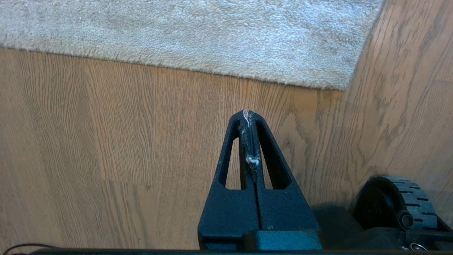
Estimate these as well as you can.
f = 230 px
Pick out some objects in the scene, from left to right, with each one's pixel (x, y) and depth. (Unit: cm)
1. beige rug: [314, 43]; 38.0 cm
2. black rubber wheel: [386, 201]; 43.9 cm

